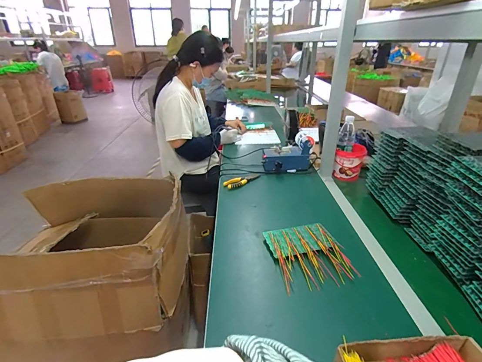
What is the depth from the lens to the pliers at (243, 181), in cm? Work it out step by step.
Opposite edges: (222, 183), (260, 176)
Physical size across the line of sight ≈ 14.7 cm
Apparent size = √((260 − 222)² + (183 − 176)²) = 39 px
Focal length ≈ 280 px
Distance from the camera = focal length × physical size ÷ apparent size = 280 × 14.7 ÷ 39 = 105.5 cm
